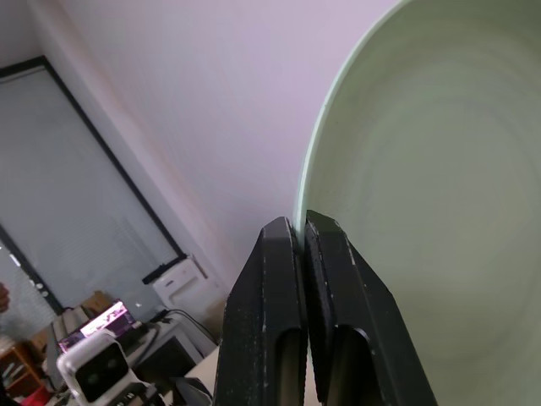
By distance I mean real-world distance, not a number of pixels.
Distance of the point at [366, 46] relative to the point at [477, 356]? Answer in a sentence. The real-world distance between the point at [477, 356] and the point at [366, 46] is approximately 0.13 m.
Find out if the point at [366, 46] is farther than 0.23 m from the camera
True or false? false
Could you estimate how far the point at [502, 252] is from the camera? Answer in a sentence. From where the picture was taken, the point at [502, 252] is about 0.14 m away.
